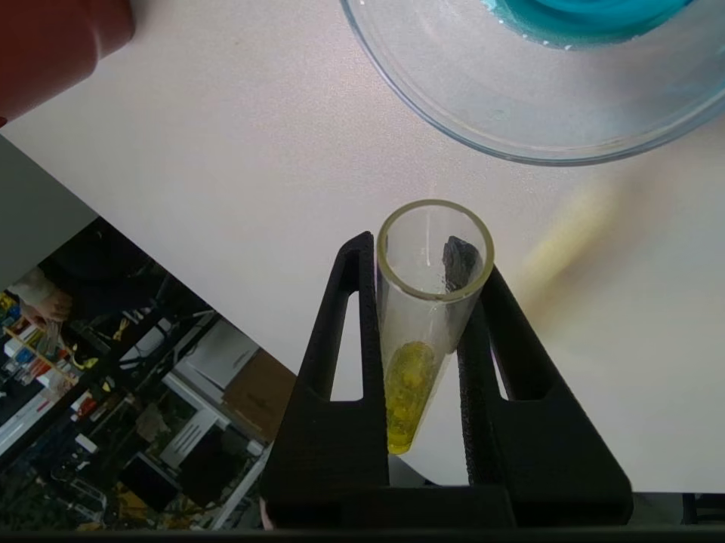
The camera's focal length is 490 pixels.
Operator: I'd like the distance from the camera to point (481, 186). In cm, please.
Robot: Close to 18.1cm.
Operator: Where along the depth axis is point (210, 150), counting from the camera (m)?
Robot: I'd say 0.275m.
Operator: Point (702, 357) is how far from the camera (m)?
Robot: 0.176m, roughly.
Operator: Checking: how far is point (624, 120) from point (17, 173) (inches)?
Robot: The distance is about 28.9in.
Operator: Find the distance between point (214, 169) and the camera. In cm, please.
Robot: About 28.7cm.
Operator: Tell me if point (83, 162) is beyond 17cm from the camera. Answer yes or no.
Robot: Yes.
